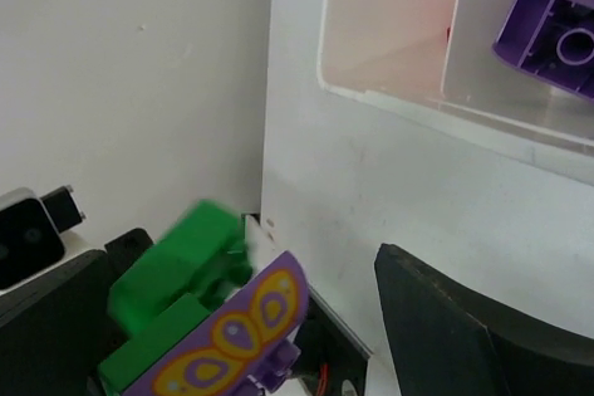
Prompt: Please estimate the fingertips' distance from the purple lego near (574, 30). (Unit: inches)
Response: 5.6 in

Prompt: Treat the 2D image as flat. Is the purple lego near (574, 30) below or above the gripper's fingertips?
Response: above

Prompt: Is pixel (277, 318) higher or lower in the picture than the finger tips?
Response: lower

